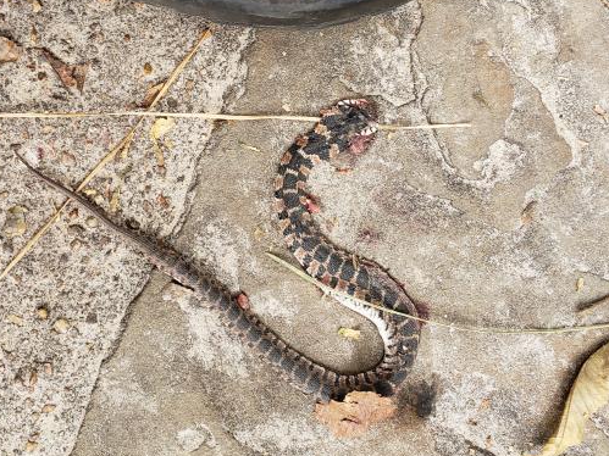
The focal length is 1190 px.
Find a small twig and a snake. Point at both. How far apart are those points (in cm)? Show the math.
Small twig: pixel (206, 116), depth ≈ 37.7 cm
Snake: pixel (314, 262), depth ≈ 37.5 cm
Difference in the image plane ≈ 5.7 cm
Depth difference = 37.7 - 37.5 = 0.2 cm
Total distance = √(difference in the image plane² + depth difference²) = √(5.7² + 0.2²) = 5.7 cm
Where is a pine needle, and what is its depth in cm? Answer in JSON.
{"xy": [60, 210], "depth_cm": 37.5}
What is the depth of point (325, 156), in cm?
37.7
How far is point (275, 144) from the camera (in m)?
0.380
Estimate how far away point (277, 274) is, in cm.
37.8
